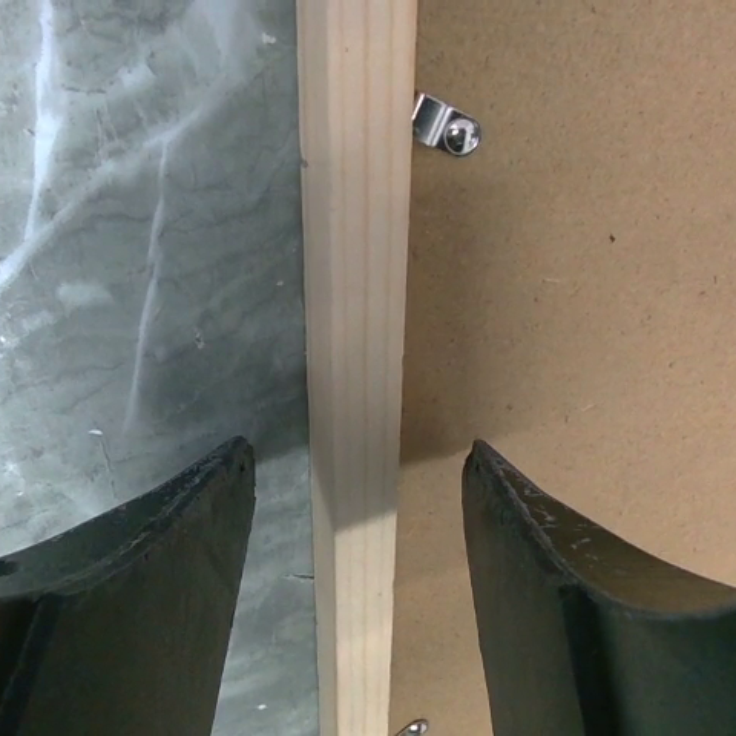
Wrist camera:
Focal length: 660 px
Lining my fingers up with the metal clip located at (445, 129) takes a sideways move of 2 cm to the right.
The gap from the gripper tips to the wooden strip located at (354, 31) is around 8 cm.
The distance from the camera to the metal clip located at (445, 129) is 13 cm.
